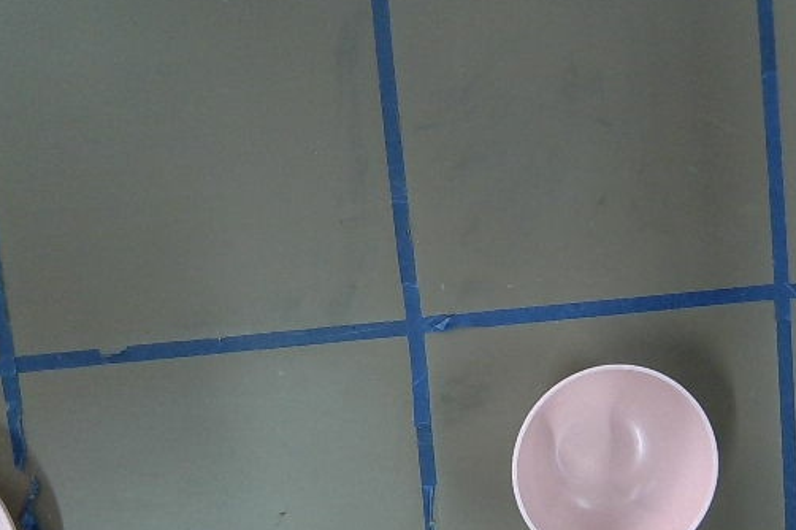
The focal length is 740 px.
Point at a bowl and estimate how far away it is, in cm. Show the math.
Position in the image: (616, 464)
Endpoints: (512, 468), (717, 468)
Size in pixels = 717 - 512 = 205 px
Physical size: about 11.8 cm
Depth = focal length * physical size / size in pixels = 740 * 11.8 / 205 = 42.6 cm
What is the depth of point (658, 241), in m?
0.459
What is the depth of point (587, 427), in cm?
46.5
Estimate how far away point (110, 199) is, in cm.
42.9
